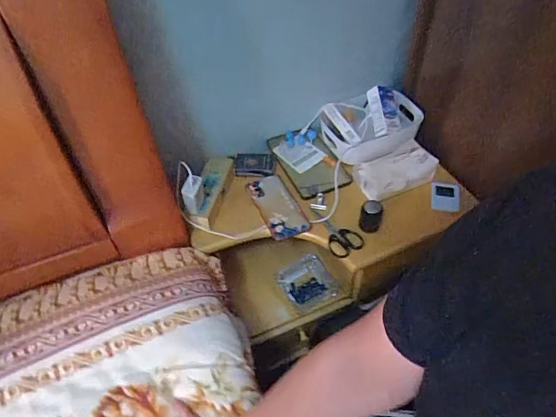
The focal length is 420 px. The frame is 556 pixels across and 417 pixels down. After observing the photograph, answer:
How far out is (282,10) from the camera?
0.73 m

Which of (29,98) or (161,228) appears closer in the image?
(29,98)

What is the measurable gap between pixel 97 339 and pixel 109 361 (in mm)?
39

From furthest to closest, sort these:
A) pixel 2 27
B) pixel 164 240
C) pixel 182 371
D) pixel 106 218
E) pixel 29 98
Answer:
pixel 164 240
pixel 106 218
pixel 182 371
pixel 29 98
pixel 2 27

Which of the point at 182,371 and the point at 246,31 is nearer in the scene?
the point at 182,371

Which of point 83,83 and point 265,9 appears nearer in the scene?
point 83,83

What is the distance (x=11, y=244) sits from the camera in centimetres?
63.5

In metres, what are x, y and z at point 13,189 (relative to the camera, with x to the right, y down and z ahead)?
(-0.369, -0.026, 0.581)

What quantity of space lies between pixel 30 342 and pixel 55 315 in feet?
0.16

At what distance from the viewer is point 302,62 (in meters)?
0.93

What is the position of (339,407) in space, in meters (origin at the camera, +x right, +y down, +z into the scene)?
(0.062, 0.198, 0.414)

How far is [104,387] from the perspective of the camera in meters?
0.58

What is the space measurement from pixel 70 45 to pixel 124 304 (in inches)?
15.30

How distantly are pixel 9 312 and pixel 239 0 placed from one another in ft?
2.04

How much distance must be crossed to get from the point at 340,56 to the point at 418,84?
193 millimetres

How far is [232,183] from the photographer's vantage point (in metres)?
0.88

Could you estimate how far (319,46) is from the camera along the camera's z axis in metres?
0.91

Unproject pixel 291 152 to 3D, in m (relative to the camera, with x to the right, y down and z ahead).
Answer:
(0.032, -0.128, 0.950)

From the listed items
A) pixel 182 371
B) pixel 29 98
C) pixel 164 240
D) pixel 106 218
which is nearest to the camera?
pixel 29 98

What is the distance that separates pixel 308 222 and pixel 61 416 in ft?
1.61

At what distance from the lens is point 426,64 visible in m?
0.86

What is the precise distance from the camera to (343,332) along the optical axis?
42.3cm

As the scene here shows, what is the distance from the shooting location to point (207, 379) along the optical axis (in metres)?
0.59
